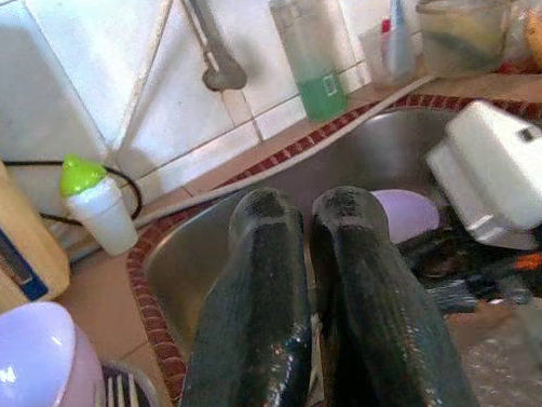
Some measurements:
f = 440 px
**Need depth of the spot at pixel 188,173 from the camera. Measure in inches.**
22.8

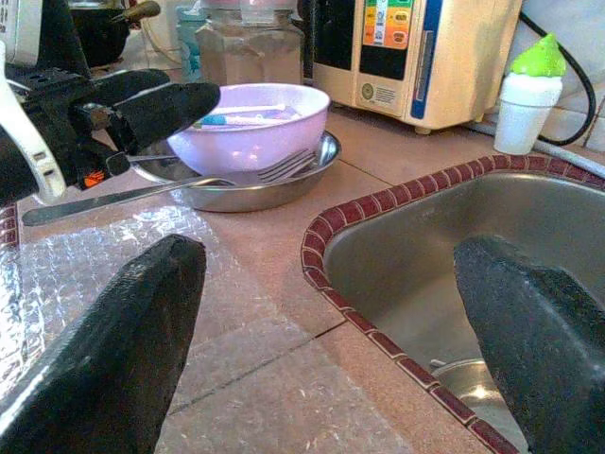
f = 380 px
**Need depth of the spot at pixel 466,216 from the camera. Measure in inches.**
15.6

